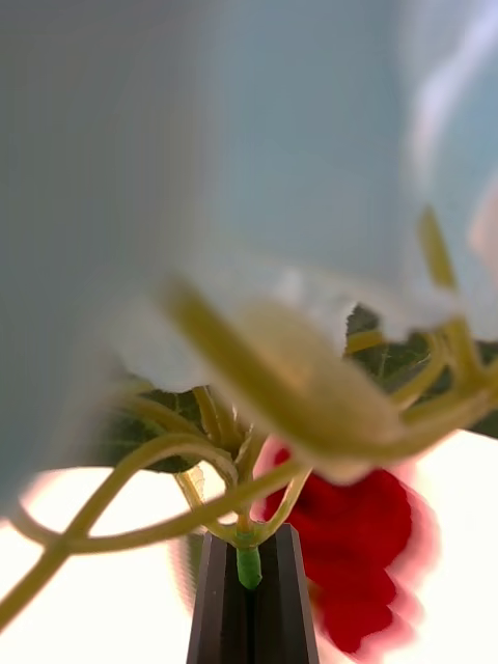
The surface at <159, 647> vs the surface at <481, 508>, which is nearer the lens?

surface at <481, 508>

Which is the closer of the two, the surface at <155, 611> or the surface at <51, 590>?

surface at <155, 611>

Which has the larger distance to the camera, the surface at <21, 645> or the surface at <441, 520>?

surface at <21, 645>

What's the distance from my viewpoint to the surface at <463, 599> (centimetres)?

20.6

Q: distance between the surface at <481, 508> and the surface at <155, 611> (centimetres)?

24.1

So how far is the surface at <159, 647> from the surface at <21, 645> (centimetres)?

17.4

